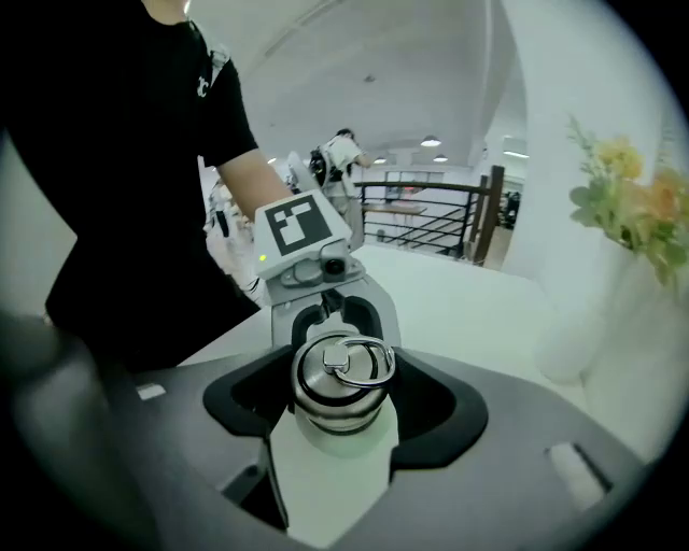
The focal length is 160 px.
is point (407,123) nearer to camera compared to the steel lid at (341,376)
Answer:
no
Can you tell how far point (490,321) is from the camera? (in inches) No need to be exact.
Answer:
Close to 10 inches.
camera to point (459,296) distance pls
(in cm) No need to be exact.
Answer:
I'd say 32 centimeters.
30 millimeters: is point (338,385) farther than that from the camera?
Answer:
yes
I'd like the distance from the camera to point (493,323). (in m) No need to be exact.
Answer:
About 0.24 meters from the camera.
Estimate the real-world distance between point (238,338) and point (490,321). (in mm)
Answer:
Roughly 470 millimeters in a straight line.
